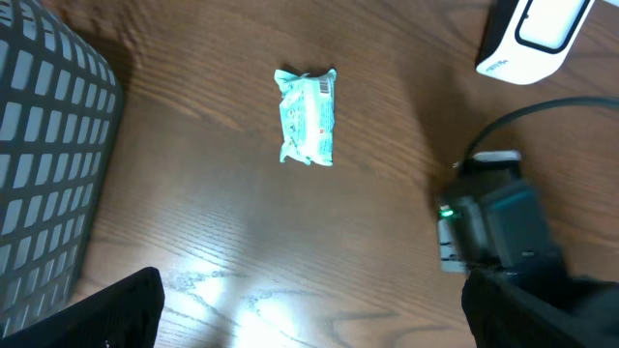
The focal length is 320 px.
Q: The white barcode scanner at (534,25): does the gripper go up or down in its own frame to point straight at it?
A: Up.
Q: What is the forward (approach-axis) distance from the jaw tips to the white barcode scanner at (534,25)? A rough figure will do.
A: About 13 inches.
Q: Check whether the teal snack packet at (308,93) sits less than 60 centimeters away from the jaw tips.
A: Yes.
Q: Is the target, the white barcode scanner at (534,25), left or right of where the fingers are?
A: Right.
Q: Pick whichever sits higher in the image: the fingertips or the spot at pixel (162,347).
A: The fingertips.
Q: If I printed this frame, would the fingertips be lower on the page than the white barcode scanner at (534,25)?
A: Yes.
